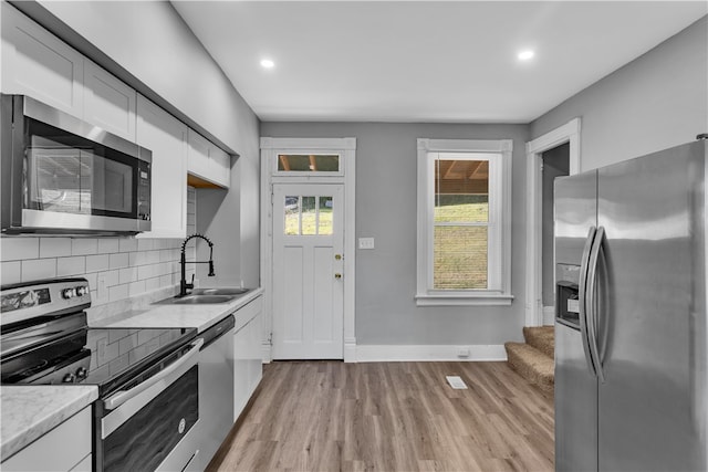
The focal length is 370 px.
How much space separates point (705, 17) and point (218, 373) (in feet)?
11.0

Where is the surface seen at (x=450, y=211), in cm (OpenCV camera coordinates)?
(107, -27, 411)

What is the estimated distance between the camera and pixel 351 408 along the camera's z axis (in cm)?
290

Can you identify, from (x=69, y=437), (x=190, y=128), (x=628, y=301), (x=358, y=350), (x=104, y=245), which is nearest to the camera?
(x=69, y=437)

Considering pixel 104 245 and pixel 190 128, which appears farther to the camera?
pixel 190 128

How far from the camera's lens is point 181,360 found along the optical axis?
63.8 inches

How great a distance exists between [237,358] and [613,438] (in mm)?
2096

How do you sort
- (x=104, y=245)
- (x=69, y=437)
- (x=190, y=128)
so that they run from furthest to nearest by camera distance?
(x=190, y=128) → (x=104, y=245) → (x=69, y=437)

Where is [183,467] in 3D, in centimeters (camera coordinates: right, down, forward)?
(-77, 104, 167)

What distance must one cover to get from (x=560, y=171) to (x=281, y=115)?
3307 mm

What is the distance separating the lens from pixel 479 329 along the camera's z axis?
4090 millimetres

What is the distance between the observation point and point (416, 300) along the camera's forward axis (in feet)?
13.3

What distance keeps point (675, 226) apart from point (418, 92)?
7.73 ft

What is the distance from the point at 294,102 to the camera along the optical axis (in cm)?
347

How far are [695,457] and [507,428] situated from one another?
5.02ft

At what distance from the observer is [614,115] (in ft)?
9.10

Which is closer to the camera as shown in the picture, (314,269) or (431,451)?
(431,451)

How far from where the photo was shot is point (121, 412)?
48.4 inches

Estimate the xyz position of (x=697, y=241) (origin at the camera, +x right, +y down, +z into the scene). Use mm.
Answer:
(1124, 18, 1222)

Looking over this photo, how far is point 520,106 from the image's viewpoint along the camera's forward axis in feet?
11.7

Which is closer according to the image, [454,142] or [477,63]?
[477,63]

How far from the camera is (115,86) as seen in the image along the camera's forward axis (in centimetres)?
170

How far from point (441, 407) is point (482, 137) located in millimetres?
2792
